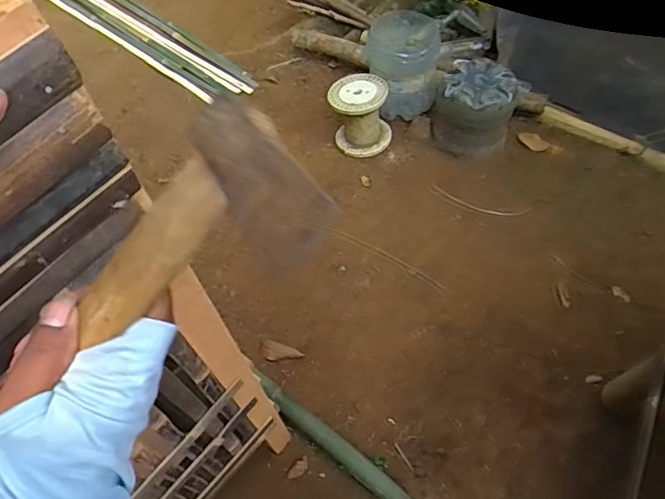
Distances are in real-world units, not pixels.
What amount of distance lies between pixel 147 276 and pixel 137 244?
0.018 meters

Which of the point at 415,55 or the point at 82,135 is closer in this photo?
the point at 82,135

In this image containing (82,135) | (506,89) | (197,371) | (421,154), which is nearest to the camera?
(82,135)

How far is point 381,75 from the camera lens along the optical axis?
1834mm

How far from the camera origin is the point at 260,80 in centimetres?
227.2

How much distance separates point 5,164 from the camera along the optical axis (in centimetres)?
30.7

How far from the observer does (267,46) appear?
8.074ft

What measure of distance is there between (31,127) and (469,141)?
1.714 m

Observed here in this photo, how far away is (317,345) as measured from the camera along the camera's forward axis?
1344mm

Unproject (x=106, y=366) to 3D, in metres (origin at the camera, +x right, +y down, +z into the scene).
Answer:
(-0.114, 0.059, 0.253)

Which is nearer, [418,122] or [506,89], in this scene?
[506,89]

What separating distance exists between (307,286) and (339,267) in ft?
0.374

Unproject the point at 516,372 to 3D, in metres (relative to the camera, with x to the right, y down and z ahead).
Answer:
(0.516, 0.345, 1.405)

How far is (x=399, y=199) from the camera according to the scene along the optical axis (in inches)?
68.49

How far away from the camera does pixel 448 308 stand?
1.455 metres

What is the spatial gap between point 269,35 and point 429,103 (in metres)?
1.043

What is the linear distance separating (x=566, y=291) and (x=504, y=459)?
24.15 inches

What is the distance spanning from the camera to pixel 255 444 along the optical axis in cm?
100.6

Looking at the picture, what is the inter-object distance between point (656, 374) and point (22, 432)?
131.2 centimetres

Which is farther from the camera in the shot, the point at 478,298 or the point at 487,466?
the point at 478,298

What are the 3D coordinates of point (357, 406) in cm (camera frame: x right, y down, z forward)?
(6.3, 39.1, 125.2)

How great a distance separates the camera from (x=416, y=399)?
1.281 meters

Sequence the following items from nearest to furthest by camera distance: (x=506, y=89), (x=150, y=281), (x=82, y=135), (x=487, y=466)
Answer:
(x=150, y=281) → (x=82, y=135) → (x=487, y=466) → (x=506, y=89)
